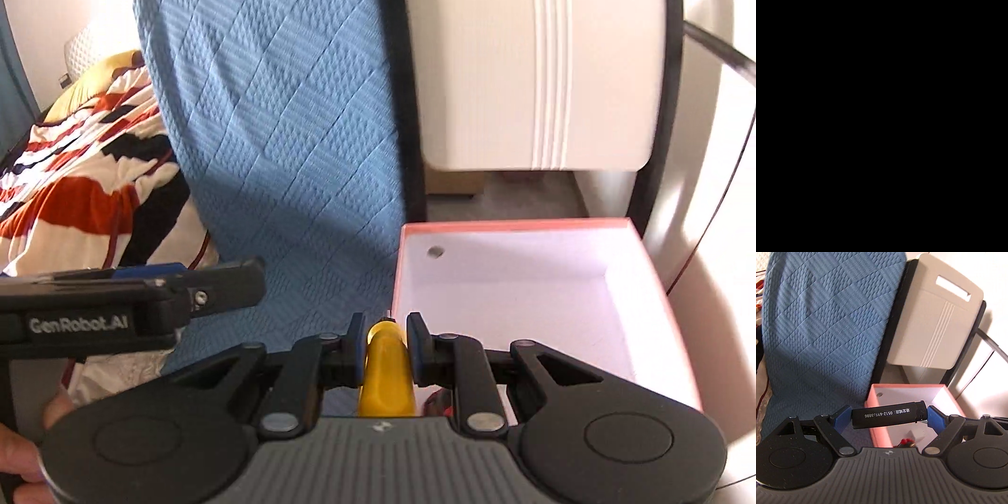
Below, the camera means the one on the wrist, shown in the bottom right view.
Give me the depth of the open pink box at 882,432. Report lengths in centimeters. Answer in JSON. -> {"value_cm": 35.0}
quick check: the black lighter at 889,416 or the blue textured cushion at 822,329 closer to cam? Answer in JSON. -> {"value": "black lighter"}
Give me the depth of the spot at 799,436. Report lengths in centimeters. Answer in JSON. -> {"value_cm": 6.8}
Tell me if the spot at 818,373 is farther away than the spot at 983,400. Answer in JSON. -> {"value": false}
